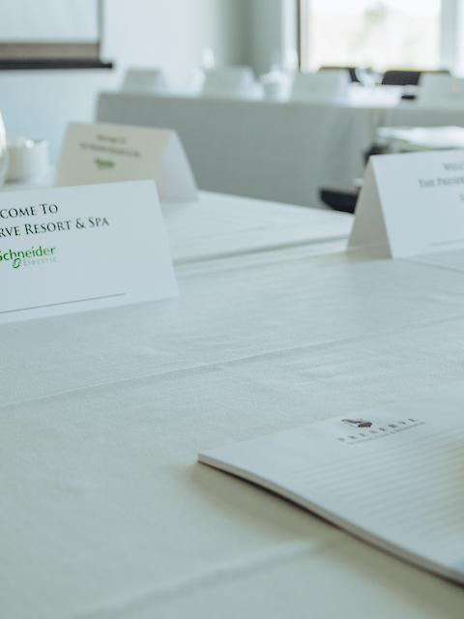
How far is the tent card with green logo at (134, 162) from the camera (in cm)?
187.5
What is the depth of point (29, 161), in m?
2.01
